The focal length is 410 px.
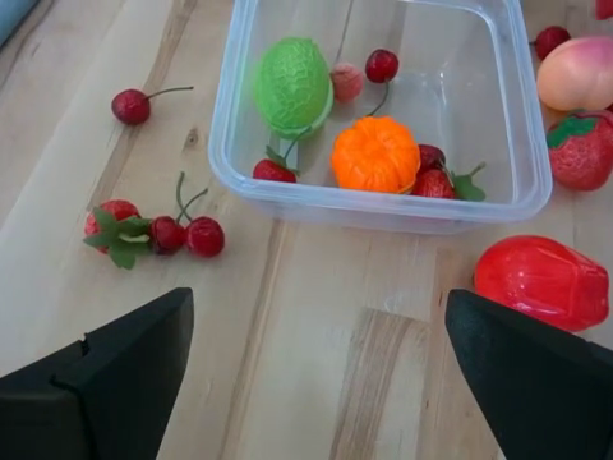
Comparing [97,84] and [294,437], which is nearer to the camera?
[294,437]

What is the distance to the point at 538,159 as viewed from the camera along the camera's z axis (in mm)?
210

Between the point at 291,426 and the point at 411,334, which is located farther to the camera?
the point at 411,334

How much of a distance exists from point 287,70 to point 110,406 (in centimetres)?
21.6

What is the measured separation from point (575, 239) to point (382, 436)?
17.7cm

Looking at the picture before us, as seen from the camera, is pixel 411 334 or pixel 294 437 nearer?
pixel 294 437

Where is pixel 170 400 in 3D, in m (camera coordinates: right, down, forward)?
(-0.030, 0.037, 0.089)

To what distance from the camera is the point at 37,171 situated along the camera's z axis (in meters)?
0.257

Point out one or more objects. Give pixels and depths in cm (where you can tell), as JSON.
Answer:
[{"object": "green ball", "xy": [293, 82], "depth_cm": 24.1}, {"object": "clear tupperware", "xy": [507, 128]}, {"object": "peach ball", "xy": [584, 72], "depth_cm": 28.0}, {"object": "orange ball", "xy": [373, 153], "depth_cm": 23.8}]

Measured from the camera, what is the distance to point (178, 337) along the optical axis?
3.62 inches

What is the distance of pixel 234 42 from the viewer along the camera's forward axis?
0.739ft

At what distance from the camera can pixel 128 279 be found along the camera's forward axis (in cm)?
23.6

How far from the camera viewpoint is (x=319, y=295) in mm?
244

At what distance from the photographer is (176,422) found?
21.0 cm

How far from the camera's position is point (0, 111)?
0.271 meters

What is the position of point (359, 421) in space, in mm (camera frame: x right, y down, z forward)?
(28, 101, 220)

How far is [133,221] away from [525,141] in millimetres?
211

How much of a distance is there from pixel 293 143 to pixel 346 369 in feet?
0.455
